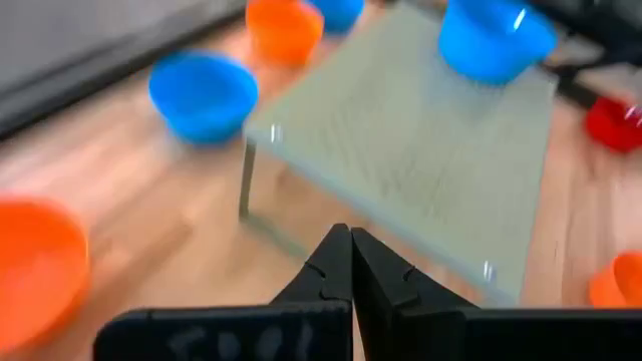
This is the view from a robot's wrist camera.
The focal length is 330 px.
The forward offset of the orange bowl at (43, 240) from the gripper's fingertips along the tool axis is 147 millimeters.
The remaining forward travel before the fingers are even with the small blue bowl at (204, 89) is 305 millimeters.
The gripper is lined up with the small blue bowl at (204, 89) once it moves 154 millimeters left and 29 millimeters up.
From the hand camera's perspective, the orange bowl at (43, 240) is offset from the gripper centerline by 85 millimeters down.
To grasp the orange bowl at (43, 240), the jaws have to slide left.
